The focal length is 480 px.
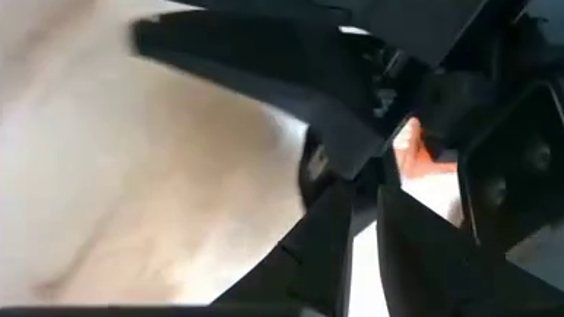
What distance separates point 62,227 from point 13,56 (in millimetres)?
53

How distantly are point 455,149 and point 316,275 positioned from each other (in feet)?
0.261

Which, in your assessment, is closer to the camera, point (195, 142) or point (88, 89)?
point (88, 89)

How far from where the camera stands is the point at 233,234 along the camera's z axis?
0.694 feet

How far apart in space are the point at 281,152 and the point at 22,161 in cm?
11.5

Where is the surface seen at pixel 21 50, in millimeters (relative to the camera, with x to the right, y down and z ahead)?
(-74, -31, 142)

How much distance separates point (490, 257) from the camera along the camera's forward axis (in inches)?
2.72

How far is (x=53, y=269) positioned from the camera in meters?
0.155

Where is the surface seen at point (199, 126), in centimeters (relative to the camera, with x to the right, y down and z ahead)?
(-3.2, -1.3, 19.3)

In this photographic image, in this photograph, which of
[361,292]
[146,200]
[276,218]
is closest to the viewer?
[146,200]

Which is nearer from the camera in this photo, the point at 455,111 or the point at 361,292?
the point at 455,111

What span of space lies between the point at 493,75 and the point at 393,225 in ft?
0.191

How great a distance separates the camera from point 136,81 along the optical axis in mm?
171

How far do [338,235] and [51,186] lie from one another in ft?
0.352

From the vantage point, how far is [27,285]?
149mm

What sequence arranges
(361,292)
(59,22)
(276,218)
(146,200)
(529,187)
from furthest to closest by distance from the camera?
1. (361,292)
2. (276,218)
3. (146,200)
4. (59,22)
5. (529,187)

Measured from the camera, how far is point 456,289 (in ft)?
0.201

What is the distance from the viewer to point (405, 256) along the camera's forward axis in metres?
0.080

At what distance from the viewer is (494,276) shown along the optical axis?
0.063m

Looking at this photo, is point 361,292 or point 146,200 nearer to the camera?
point 146,200

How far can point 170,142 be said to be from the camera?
0.601 feet

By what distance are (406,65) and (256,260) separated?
0.426 ft

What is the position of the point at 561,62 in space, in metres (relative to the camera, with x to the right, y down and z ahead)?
(0.067, -0.023, 0.106)
